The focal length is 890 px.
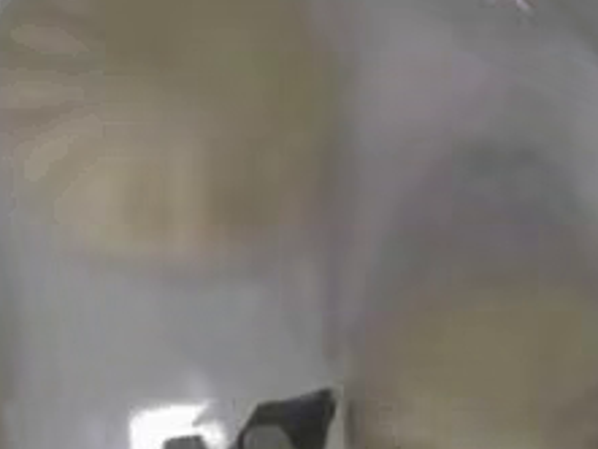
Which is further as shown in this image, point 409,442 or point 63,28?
point 409,442

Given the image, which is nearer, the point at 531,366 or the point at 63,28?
the point at 63,28

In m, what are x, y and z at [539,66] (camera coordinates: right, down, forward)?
(0.065, -0.043, 0.233)

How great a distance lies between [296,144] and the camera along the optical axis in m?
0.235

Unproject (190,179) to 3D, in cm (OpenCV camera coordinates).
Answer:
(-2.5, -1.1, 22.6)

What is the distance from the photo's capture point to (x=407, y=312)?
253mm

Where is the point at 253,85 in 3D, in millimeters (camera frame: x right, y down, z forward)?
(-10, -34, 225)

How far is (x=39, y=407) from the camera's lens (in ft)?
0.789

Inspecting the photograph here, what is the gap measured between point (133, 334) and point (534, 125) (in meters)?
0.119

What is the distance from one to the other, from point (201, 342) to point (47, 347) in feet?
0.125

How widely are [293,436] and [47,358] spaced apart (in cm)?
7.5

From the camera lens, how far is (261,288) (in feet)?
0.798

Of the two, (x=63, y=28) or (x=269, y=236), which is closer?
(x=63, y=28)

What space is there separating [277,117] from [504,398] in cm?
9.7

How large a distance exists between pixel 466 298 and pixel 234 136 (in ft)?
0.262

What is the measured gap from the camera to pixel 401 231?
24.4 centimetres

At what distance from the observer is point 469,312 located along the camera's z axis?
248 mm

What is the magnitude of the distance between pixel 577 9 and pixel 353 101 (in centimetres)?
7.5

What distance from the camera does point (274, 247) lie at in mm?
243

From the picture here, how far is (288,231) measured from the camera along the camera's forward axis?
0.796 feet

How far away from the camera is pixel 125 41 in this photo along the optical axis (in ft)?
0.698
